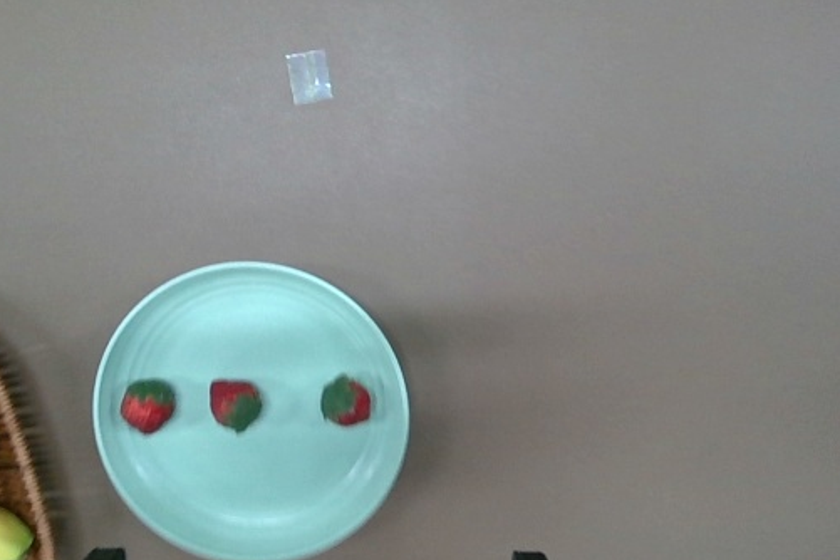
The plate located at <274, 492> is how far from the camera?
44.0 centimetres
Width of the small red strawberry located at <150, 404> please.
3.2 centimetres
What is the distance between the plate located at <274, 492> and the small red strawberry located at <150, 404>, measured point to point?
10.4 centimetres
